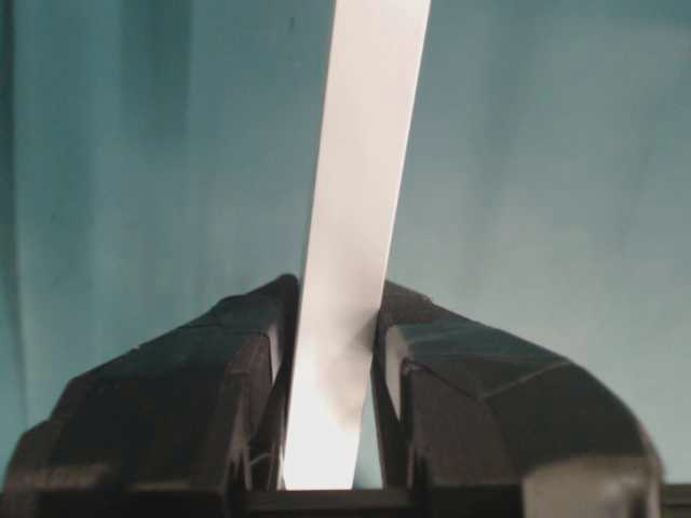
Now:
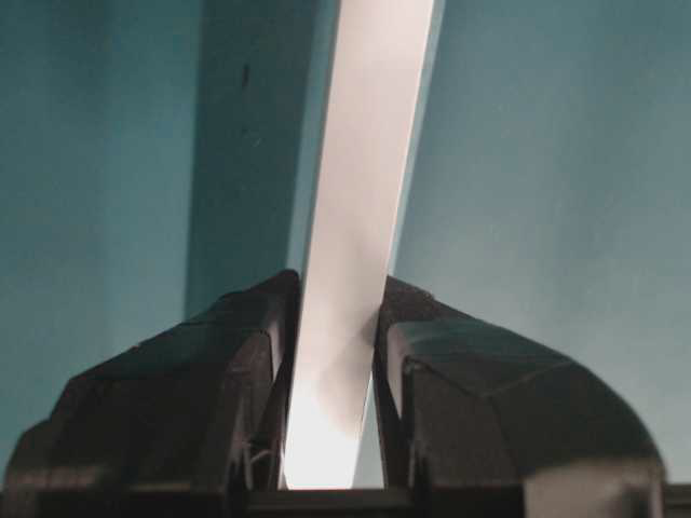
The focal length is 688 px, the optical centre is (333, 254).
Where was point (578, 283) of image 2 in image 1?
[488, 188]
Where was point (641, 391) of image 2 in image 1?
[532, 259]
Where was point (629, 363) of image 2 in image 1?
[523, 240]
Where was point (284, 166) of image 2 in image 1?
[311, 115]
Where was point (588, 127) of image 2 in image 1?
[490, 92]
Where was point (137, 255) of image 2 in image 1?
[222, 169]
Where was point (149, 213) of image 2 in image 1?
[231, 143]
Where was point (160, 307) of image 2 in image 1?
[235, 202]
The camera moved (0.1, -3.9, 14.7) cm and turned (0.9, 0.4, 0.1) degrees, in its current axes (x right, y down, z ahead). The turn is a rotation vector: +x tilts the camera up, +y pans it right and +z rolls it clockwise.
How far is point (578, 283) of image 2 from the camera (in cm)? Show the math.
Same point in image 1: (488, 188)
Lens distortion: small
With the camera's turn undone = (488, 188) rotated by (-0.9, -0.4, -0.1) degrees = (483, 199)
Disparity in x = 483 - 578 = -95 px
Pixels from centre = 483 - 333 = 150 px
Depth = (focal length * move right - pixels from centre * move ahead) / disparity = (688 * 0.1 - 150 * 14.7) / (-95) = (68.8 - 2205) / (-95) = -2136.2 / (-95) = 22.5 cm
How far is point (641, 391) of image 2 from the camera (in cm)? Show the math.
Same point in image 1: (532, 259)
Lens distortion: small
With the camera's turn undone = (532, 259) rotated by (-0.9, -0.4, -0.1) degrees = (527, 269)
Disparity in y = 269 - 391 = -122 px
Pixels from centre = 269 - 254 = 15 px
Depth = (focal length * move down - pixels from centre * move ahead) / disparity = (688 * (-3.9) - 15 * 14.7) / (-122) = (-2683.2 - 220.5) / (-122) = -2903.7 / (-122) = 23.8 cm
